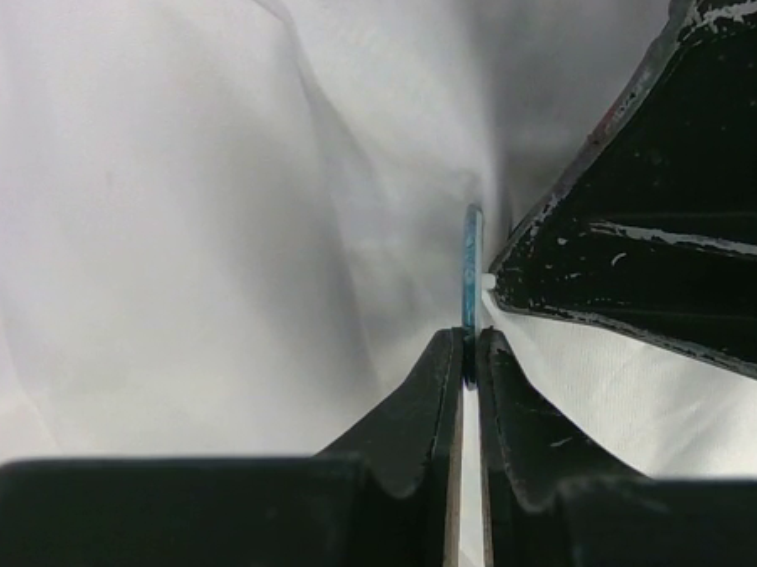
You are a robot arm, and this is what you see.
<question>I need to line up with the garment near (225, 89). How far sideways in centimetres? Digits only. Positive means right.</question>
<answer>-5.0</answer>
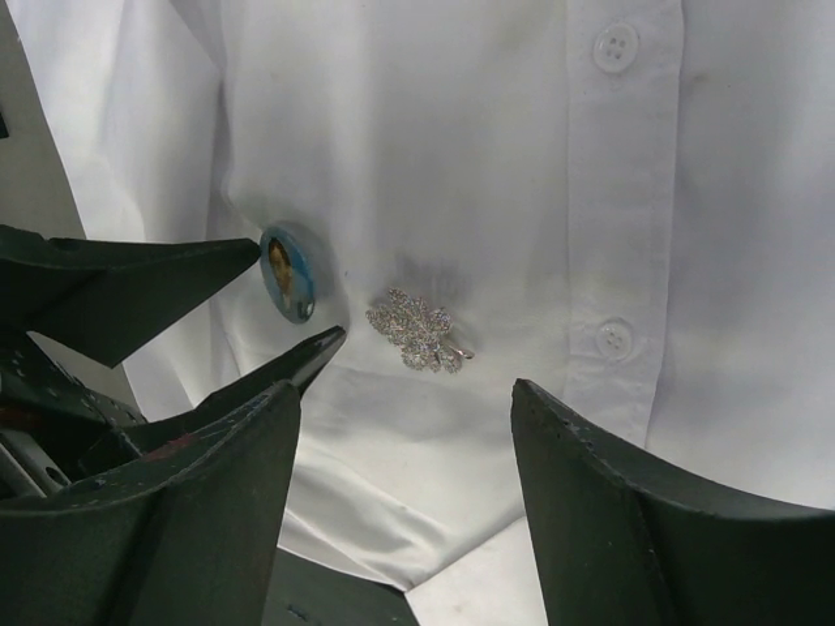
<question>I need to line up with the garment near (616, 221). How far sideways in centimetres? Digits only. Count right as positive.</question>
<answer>+6.0</answer>
